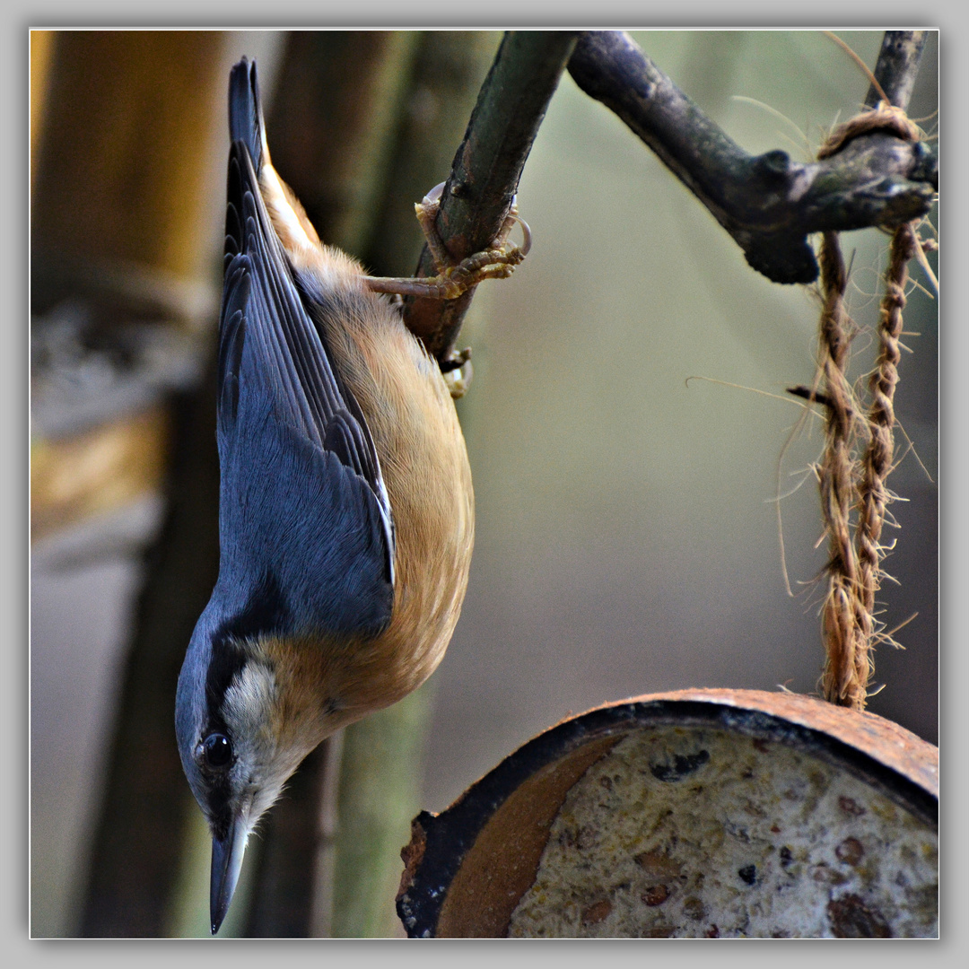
Operator: How far away from the viewer does the twisted rope sit?
Robot: About 0.199 meters
Operator: Please report how much more distance separates the camera from the spot at (93, 485) than from the bird seen at (318, 498).
Robot: About 0.061 meters
Operator: Identify the one closer to the camera: the rope knot or the spot at (431, 45).
Robot: The rope knot
Operator: how far is it the bird seen at (318, 498) to the twisted rope seen at (842, 446)
Robot: About 0.088 meters
Operator: What distance separates the spot at (914, 677) from the camera?
Robot: About 0.229 meters
Operator: Distance of the spot at (313, 427) from the lens?
Robot: About 0.235 meters
